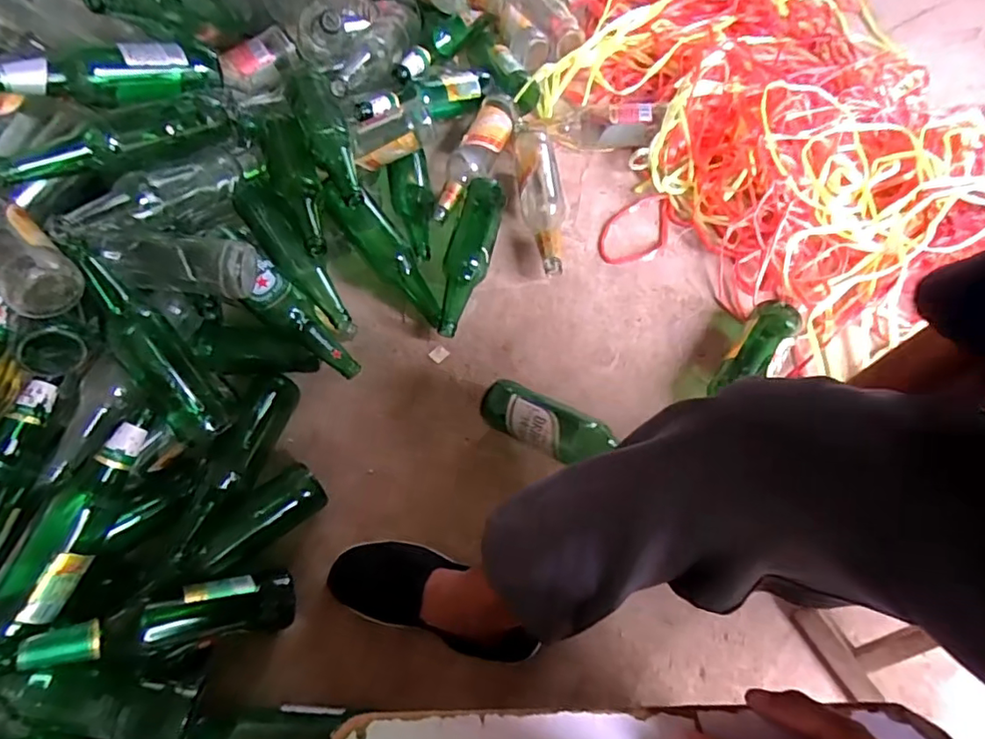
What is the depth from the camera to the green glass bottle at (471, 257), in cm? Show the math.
Edge pixels: (493, 178), (441, 335)
Actual size across the line of sight ≈ 25.0 cm
Size in pixels = √((493 − 441)² + (335 − 178)²) = 165 px
Focal length ≈ 570 px
Distance = focal length × actual size / size in pixels = 570 × 25.0 / 165 = 86.4 cm
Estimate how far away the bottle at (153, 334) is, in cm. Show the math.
Edge pixels: (67, 243), (221, 431)
Actual size across the line of sight ≈ 27.8 cm
Size in pixels = √((221 − 67)² + (431 − 243)²) = 243 px
Distance = focal length × actual size / size in pixels = 570 × 27.8 / 243 = 65.2 cm
